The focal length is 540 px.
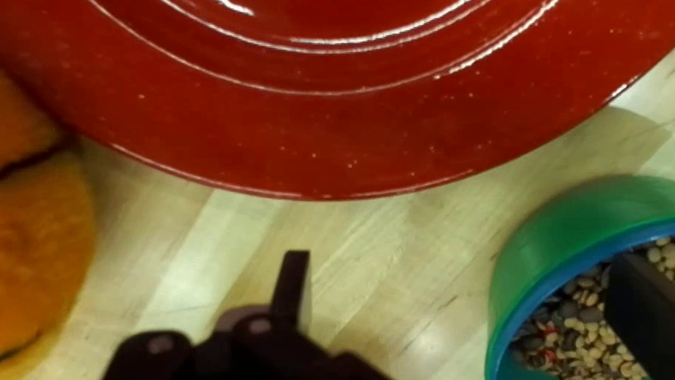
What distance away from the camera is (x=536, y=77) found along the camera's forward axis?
17.0 centimetres

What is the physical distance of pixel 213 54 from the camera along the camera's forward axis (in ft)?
0.58

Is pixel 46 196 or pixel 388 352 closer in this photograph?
pixel 46 196

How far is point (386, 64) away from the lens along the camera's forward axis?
0.18 metres

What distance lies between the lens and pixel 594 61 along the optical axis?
16.5 cm

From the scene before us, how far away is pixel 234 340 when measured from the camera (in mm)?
109

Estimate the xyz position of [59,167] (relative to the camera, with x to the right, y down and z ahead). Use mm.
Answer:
(-82, -7, 166)

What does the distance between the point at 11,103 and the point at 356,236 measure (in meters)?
0.12

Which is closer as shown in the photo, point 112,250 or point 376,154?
point 376,154

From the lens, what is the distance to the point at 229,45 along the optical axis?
0.18 metres

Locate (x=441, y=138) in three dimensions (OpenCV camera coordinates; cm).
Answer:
(3.4, -1.7, 17.8)

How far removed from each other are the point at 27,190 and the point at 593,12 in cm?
17.0

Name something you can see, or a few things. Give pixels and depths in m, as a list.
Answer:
- bowl [546,255]: 0.180 m

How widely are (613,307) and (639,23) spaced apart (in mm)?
84

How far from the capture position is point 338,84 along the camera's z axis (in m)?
0.18

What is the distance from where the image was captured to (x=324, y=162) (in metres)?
0.18

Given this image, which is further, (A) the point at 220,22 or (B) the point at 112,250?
(B) the point at 112,250

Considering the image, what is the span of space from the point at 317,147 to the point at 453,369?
13.5cm
